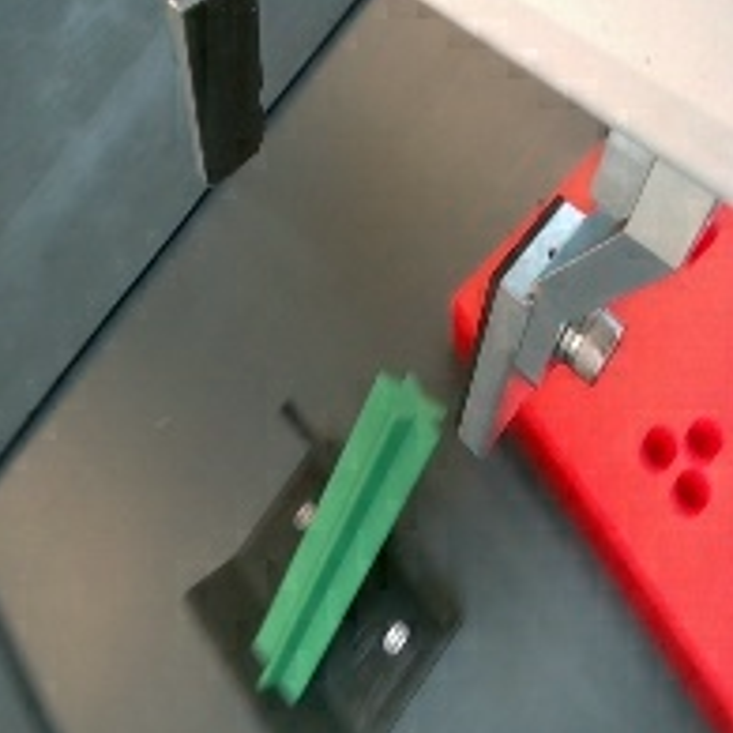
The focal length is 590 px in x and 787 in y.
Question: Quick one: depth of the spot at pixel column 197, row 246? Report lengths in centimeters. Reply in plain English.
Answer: Around 42.7 cm.

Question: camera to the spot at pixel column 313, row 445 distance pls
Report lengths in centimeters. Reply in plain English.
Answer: Looks like 31.2 cm.

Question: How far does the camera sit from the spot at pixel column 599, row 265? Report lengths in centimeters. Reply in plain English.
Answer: About 10.8 cm.

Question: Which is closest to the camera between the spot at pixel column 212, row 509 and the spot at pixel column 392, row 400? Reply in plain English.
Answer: The spot at pixel column 392, row 400 is closer to the camera.

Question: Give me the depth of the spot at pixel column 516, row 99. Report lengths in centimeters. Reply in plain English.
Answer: It's roughly 41.2 cm from the lens.

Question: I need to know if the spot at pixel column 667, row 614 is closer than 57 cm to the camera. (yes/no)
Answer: yes

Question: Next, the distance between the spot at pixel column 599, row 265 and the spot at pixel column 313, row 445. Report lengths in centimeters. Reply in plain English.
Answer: I'd say 22.0 cm.

